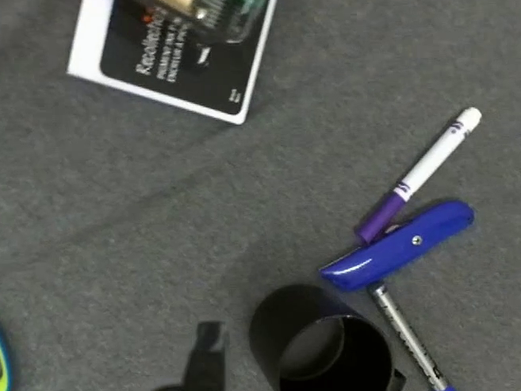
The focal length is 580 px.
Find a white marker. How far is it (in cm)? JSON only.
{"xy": [434, 162], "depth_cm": 47.5}
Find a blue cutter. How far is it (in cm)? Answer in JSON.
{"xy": [407, 249], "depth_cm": 48.0}
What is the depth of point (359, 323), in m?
0.43
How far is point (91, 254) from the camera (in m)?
0.43
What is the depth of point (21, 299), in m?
0.42
